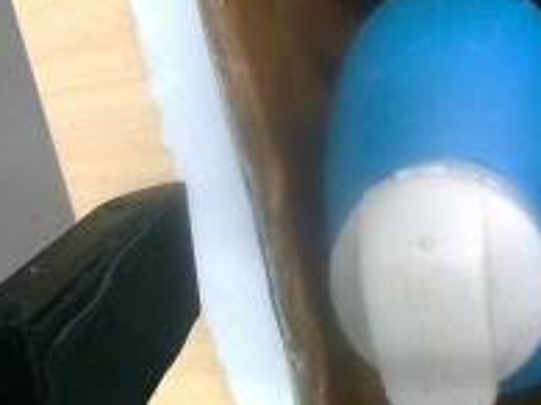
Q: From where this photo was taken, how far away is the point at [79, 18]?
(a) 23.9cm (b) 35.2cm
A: (b) 35.2cm
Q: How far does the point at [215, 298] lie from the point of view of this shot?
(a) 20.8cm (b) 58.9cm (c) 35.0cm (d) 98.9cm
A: (c) 35.0cm
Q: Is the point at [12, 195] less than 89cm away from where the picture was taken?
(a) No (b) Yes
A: (a) No
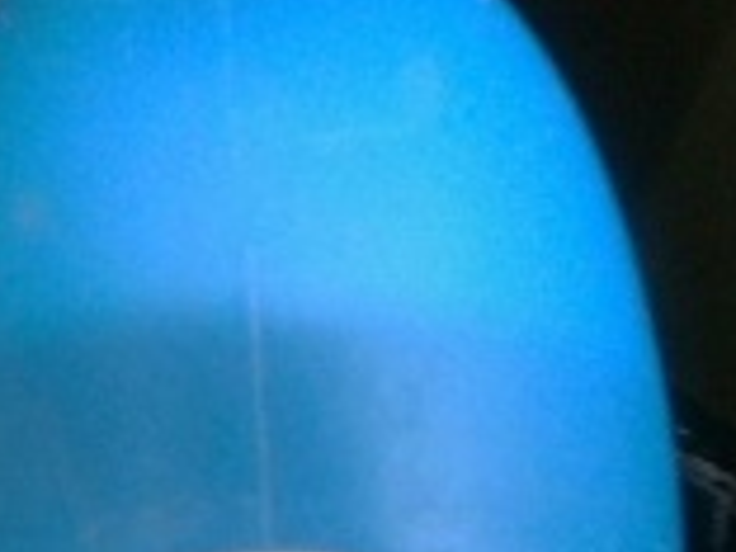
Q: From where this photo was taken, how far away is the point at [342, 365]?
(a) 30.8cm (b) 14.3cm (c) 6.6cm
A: (c) 6.6cm
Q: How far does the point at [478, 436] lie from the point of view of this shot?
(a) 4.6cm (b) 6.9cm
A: (b) 6.9cm
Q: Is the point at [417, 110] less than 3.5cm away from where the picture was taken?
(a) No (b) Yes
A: (a) No
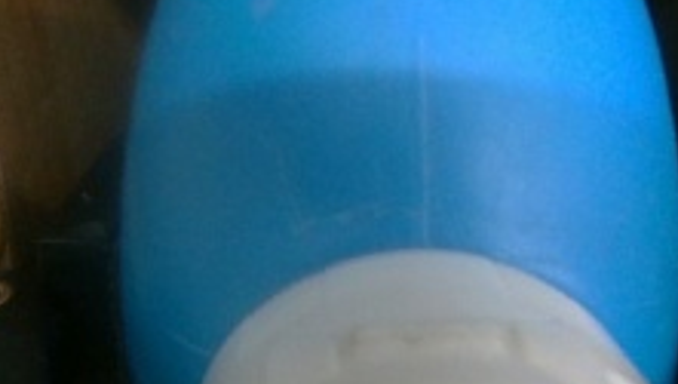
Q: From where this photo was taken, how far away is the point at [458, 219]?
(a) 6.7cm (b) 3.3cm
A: (a) 6.7cm
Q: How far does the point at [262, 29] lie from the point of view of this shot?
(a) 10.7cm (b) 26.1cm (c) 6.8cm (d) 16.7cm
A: (c) 6.8cm
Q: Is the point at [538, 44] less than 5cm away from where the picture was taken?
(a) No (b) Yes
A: (a) No
